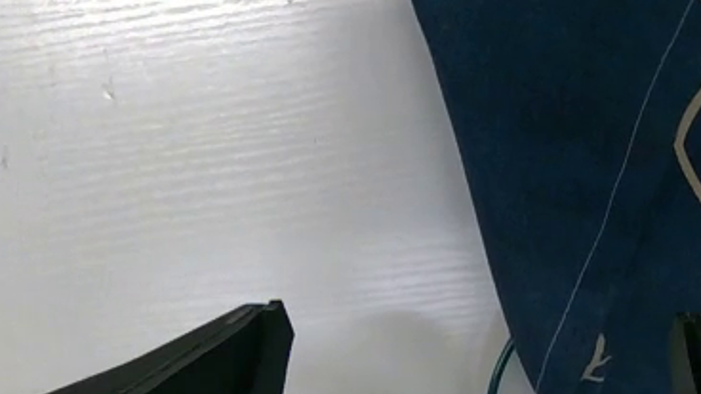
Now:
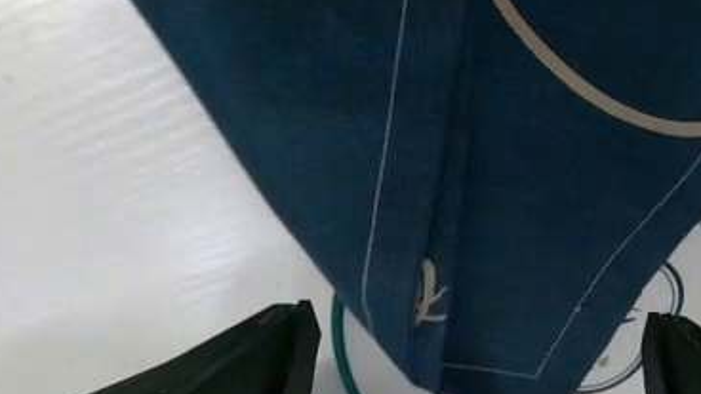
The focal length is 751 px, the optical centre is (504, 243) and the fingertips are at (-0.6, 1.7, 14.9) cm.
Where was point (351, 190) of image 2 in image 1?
[562, 271]
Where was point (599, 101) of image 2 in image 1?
out of view
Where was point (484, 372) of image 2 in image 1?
out of view
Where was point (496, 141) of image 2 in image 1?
[660, 257]
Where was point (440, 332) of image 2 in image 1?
[597, 391]
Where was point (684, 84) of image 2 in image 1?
out of view
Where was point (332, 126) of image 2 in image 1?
[565, 222]
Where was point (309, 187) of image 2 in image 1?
[531, 263]
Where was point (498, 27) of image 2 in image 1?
[679, 177]
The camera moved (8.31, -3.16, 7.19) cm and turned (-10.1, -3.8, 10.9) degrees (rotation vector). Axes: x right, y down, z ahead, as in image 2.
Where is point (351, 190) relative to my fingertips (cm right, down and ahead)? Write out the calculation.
In image 1: (562, 271)
Lens distortion: small
Corrected for the turn = (562, 271) rotated by (10.1, 3.8, -10.9) degrees = (605, 122)
Disparity in x = 605 - 351 = 254 px
Pixels from centre = 605 - 504 = 101 px
Depth = (focal length * move right - pixels from centre * move ahead) / disparity = (751 * 8.31 - 101 * 7.19) / 254 = (6240.81 - 726.19) / 254 = 5514.62 / 254 = 21.7 cm
Right of the camera = (x - centre x) * depth / focal length = (351 - 504) * 21.7 / 751 = -4.4 cm
Down from the camera = (y - centre y) * depth / focal length = (190 - 243) * 21.7 / 751 = -1.5 cm
Offset = (right, down, depth) - fingertips = (-4.4, -1.5, 21.7) - (-0.6, 1.7, 14.9) = (-3.8, -3.2, 6.8) cm
Would closing now pinch that exact spot? no
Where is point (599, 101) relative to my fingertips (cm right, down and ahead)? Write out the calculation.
In image 1: out of view, so can't triangulate
Estimated depth ~ 23.6 cm
Right of the camera = (x - centre x) * depth / focal length = (599 - 504) * 23.6 / 751 = 3.0 cm
Down from the camera = (y - centre y) * depth / focal length = (101 - 243) * 23.6 / 751 = -4.5 cm
Offset = (right, down, depth) - fingertips = (3.0, -4.5, 23.6) - (-0.6, 1.7, 14.9) = (3.6, -6.2, 8.7) cm
Would closing now pinch that exact spot? no
